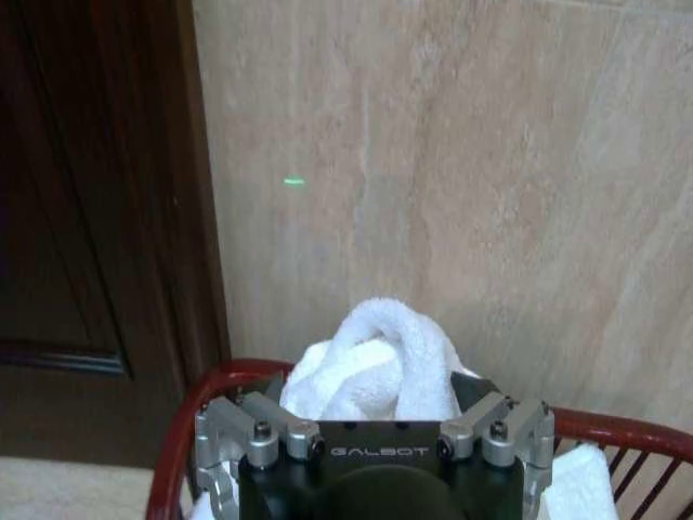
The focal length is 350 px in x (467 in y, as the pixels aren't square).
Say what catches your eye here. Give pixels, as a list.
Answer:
- white towel (374, 353)

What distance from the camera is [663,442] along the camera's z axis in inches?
10.78
